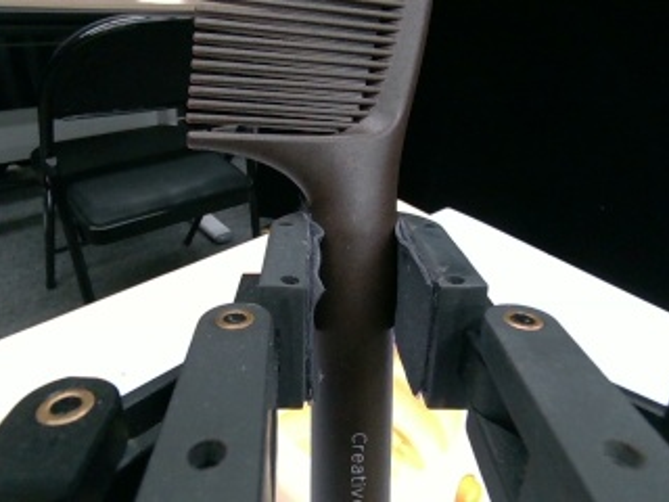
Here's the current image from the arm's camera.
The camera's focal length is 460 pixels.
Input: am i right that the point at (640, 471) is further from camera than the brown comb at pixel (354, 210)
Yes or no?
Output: No.
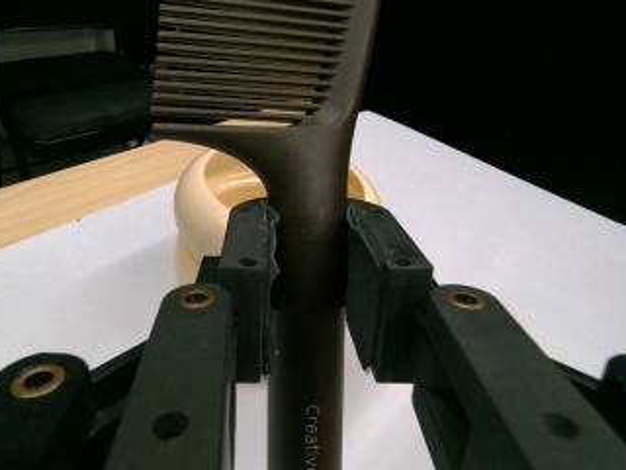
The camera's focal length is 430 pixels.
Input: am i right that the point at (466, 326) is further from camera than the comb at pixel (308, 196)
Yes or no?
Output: No.
